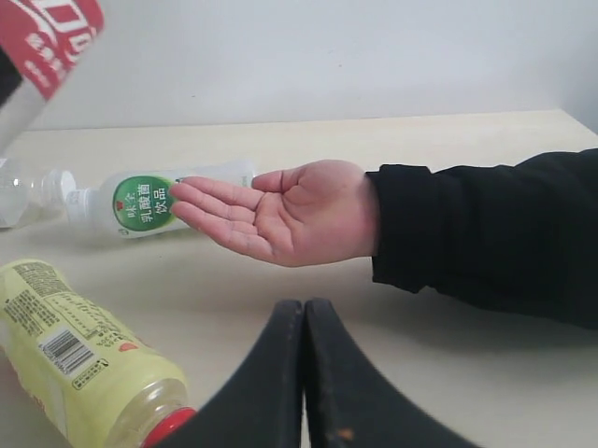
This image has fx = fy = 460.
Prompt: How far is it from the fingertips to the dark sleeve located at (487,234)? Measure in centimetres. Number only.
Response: 19.8

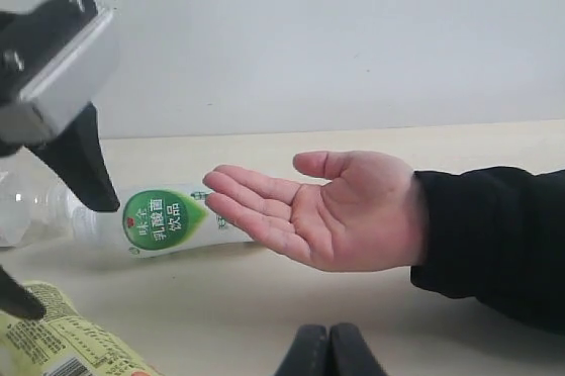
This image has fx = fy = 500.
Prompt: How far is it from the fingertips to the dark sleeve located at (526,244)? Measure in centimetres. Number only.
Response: 20.8

